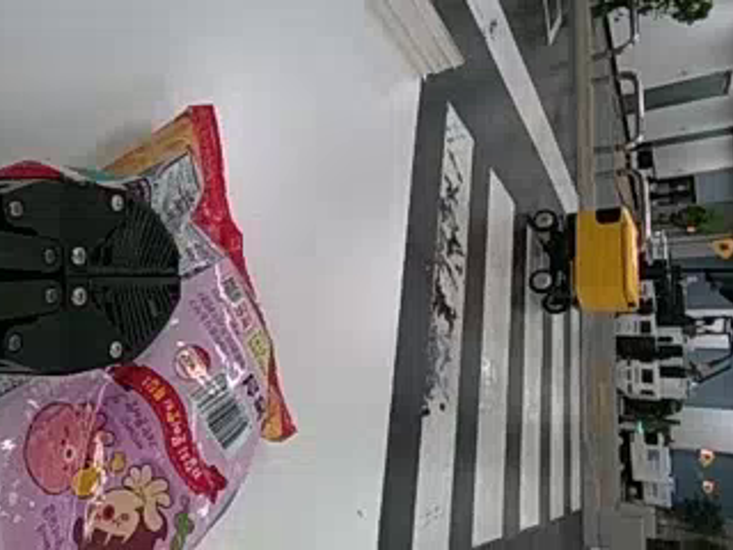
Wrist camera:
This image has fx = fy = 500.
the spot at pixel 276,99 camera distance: 0.3 m.
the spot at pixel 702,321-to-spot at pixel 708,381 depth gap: 1.8 m.
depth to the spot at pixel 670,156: 12.3 m.
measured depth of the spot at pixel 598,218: 3.9 m.
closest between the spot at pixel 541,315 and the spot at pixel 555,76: The spot at pixel 541,315.
